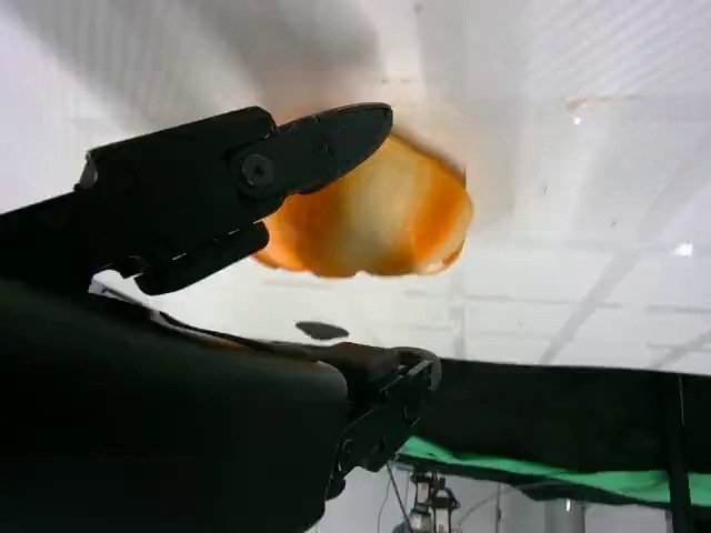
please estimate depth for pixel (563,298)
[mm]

288mm.

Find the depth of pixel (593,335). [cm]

34.6cm.

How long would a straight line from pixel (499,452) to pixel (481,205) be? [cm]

67.2cm.

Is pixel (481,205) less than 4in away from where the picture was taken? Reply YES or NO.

NO.

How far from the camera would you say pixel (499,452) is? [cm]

74.7cm.

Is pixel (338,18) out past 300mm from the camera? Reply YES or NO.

NO.

